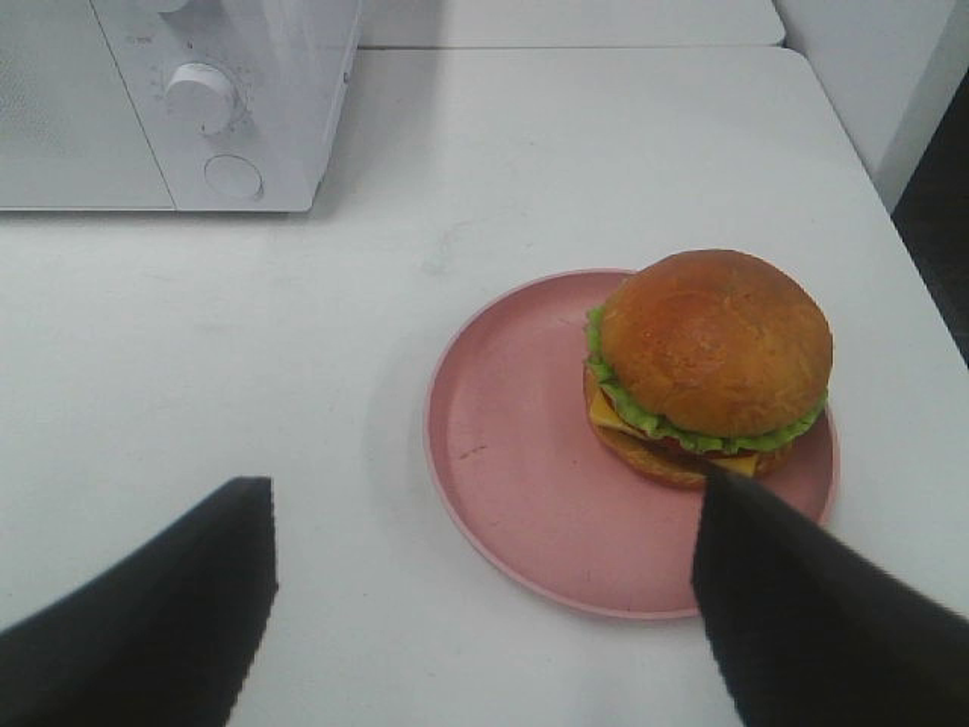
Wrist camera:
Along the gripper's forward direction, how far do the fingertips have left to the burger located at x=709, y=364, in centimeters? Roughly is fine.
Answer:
Approx. 21 centimeters.
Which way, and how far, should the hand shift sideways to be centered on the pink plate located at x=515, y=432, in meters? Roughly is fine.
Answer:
Around 0.02 meters right.
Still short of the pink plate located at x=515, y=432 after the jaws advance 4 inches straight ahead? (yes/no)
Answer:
Yes.
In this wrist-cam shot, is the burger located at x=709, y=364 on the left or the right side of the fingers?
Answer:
Should be right.
